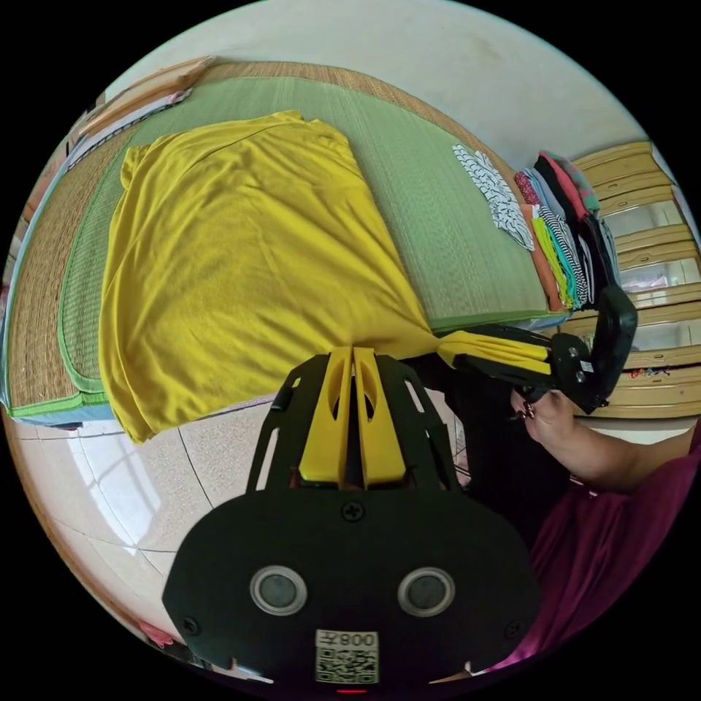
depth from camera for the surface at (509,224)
About 44.7 cm

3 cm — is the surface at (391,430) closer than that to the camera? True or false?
False

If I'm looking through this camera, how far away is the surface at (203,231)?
About 16.0 cm

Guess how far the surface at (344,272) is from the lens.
About 22.0 cm

